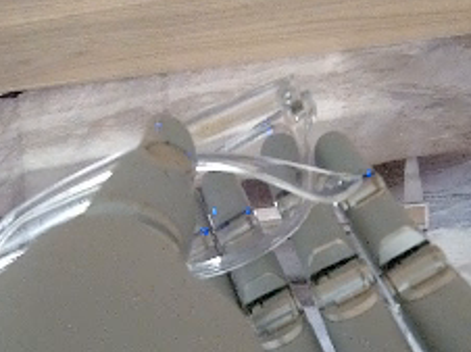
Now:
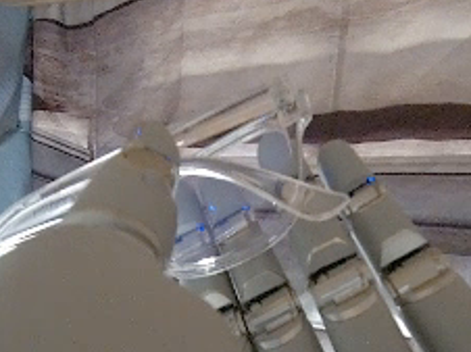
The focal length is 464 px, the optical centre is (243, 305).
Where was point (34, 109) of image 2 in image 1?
out of view
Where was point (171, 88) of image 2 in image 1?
[16, 183]
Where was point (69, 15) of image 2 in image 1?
out of view
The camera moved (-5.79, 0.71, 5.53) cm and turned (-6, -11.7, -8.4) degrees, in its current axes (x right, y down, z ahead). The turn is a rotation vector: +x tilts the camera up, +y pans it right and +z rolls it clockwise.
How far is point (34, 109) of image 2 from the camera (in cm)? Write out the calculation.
Match in image 1: out of view, so can't triangulate
Depth by eye ≈ 84.5 cm
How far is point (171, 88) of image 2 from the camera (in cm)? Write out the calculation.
Match in image 1: (16, 183)
Lens distortion: small, but non-square pixels can throw off triangulation
Depth by eye ≈ 68.1 cm
